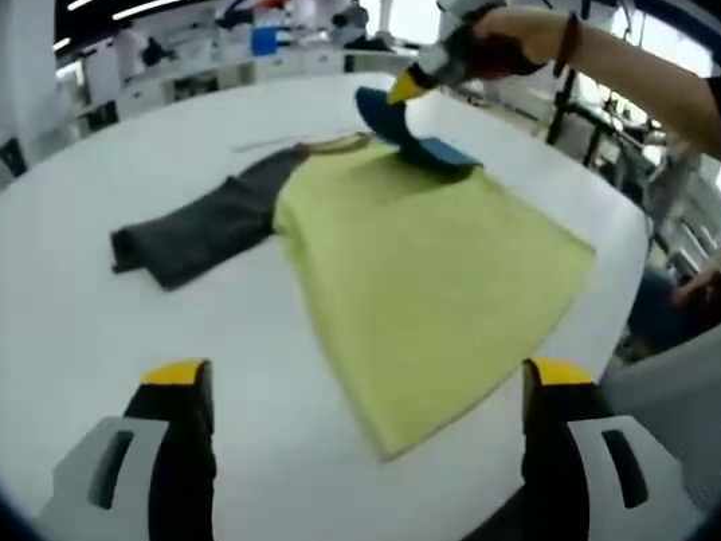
(1) Depth estimate for the surface at (334, 129), please. Measure in mm. Just the number.
Solution: 501
(2) Depth estimate for the garment at pixel (422, 263), please. Measure in mm. Just the number.
Solution: 266
(3) Depth estimate for the dark grey sleeve at pixel (200, 230), please. Measure in mm. Just the number.
Solution: 265
(4) Depth estimate for the surface at (447, 46), please. Measure in mm. Just the number.
Solution: 196
(5) Depth estimate for the surface at (211, 279), please. Measure in mm. Just the number.
Solution: 240
(6) Depth estimate for the surface at (449, 18), please. Measure in mm. Just the number.
Solution: 180
(7) What's the depth of the surface at (247, 159) in this frame, in mm? Just the number.
Solution: 401
(8) Range to the surface at (191, 113), in mm? Just the number.
Solution: 597
